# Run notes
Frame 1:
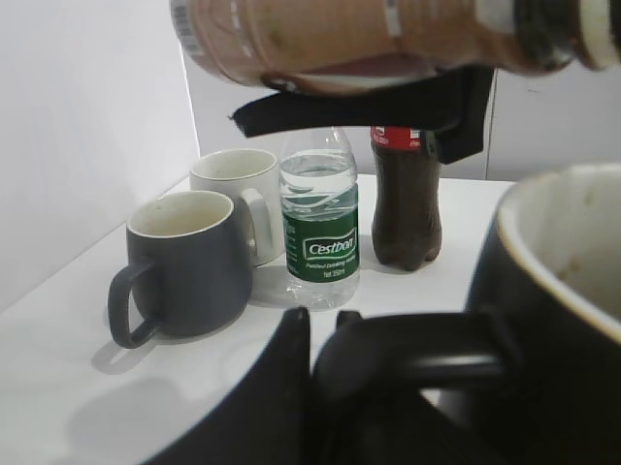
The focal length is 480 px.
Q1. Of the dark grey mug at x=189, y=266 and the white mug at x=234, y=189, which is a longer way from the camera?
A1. The white mug.

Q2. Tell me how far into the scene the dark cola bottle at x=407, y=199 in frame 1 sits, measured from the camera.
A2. 39.2 cm.

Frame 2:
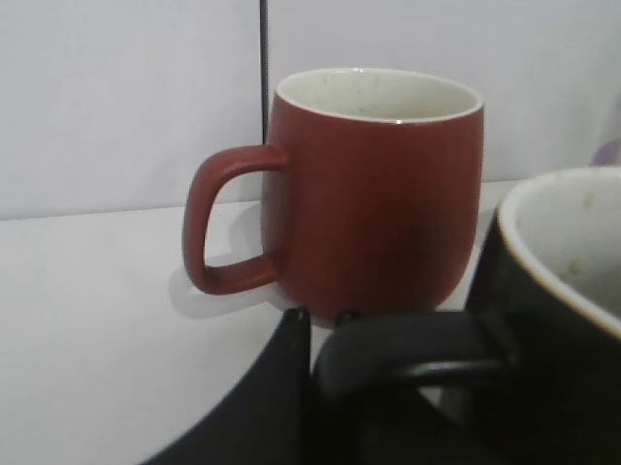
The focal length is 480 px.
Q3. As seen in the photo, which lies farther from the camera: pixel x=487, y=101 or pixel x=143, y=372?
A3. Pixel x=487, y=101.

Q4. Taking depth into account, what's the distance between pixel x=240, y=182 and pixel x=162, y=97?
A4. 6.2 cm.

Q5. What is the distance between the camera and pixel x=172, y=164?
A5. 26.3 cm.

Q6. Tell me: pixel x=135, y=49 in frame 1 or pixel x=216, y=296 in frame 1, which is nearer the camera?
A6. Pixel x=216, y=296 in frame 1.

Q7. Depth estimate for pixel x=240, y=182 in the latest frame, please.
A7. 27.7 cm.

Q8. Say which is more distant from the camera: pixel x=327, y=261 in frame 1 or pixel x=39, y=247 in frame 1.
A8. Pixel x=39, y=247 in frame 1.

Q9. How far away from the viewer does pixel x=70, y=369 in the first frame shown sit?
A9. 33.1 cm.

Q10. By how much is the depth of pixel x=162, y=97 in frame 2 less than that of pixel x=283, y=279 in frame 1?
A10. 17.1 cm.

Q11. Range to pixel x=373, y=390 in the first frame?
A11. 6.7 cm.

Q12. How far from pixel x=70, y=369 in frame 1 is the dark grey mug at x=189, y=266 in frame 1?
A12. 10.8 cm.

